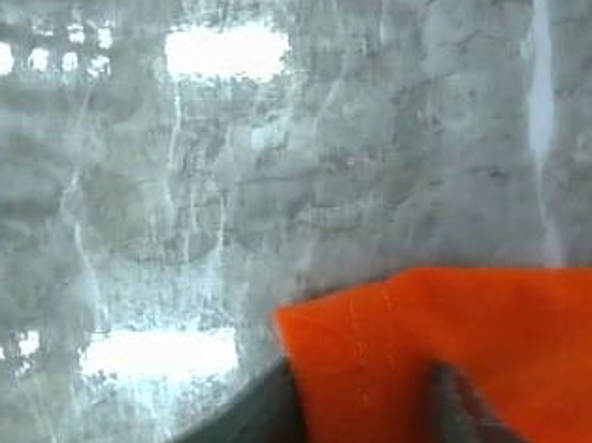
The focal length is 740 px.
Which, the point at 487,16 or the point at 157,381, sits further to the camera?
the point at 157,381

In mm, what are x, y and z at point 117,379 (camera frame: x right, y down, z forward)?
(-36, 33, 156)

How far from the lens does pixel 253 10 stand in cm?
13.7

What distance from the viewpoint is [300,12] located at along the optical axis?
136 millimetres

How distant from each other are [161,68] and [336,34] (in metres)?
0.03

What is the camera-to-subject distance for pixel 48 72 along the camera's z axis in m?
0.14

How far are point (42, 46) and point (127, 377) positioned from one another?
0.07 metres

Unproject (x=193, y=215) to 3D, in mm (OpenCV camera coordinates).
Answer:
(-19, -1, 147)

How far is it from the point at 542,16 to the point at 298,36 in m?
0.04

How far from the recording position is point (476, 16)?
134 mm

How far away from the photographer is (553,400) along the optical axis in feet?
0.48

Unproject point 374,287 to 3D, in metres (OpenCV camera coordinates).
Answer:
(0.016, 0.013, 0.145)

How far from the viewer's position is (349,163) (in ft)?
0.47

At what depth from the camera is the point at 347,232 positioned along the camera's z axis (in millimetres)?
145

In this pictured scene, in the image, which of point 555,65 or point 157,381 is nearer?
point 555,65

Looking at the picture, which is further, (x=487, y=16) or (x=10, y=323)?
(x=10, y=323)

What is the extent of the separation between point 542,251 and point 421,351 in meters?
0.03

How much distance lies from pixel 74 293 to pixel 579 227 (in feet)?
0.33

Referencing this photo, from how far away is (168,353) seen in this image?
6.05 inches

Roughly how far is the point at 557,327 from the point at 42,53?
0.360ft

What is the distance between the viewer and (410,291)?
143 mm
